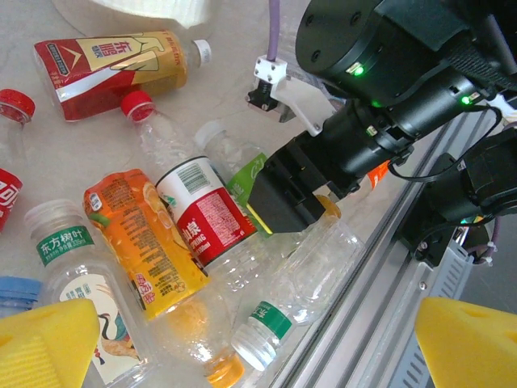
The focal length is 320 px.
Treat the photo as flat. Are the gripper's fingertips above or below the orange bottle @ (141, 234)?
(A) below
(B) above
(A)
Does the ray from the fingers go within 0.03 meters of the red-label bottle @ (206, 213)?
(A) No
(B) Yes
(A)
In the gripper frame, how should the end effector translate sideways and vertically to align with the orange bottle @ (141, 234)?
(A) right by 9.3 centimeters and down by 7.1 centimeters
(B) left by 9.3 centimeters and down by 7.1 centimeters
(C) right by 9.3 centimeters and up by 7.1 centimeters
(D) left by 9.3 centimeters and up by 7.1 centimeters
(B)
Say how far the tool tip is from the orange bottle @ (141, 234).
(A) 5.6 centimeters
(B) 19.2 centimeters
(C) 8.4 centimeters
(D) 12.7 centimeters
(B)
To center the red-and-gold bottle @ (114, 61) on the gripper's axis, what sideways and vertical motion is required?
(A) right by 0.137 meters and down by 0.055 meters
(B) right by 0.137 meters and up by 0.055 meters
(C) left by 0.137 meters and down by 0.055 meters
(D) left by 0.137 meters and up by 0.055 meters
(D)
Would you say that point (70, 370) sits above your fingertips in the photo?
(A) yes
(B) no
(B)
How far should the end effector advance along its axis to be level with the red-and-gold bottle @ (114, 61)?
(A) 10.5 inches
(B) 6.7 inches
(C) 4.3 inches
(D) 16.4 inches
(A)
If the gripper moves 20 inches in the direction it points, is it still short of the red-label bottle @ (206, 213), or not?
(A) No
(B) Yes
(A)
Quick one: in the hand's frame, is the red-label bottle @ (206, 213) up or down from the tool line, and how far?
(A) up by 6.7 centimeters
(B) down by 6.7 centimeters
(B)
